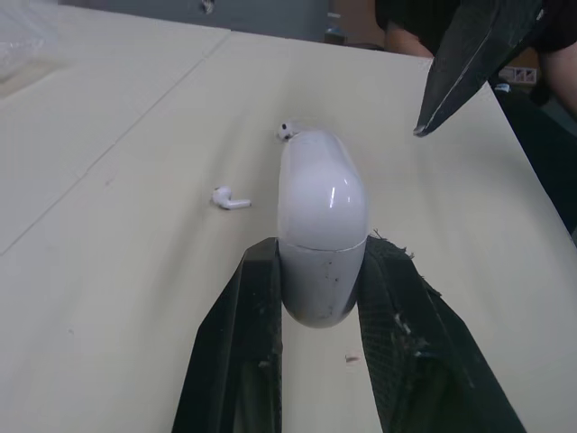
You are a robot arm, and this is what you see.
(1) Please give distance of the point at (225,218) from the earbud case at pixel (321,225).
Solution: 194 mm
(2) How far from the point at (289,235) is the point at (401,324)?
Solution: 28 mm
(3) Camera distance of the earbud case at pixel (321,225)?
Solution: 72 mm
(4) What is the distance between the camera and the point at (401,199)?
Solution: 287 mm
(5) Is the point at (499,175) out past 210 mm from the camera? Write 1 for yes and 0 for no.
Solution: 1
(6) distance the point at (401,199) and the point at (288,197)
Solution: 230 mm
(7) Tell me the distance from the viewpoint to the point at (346,280).
Solution: 78 mm
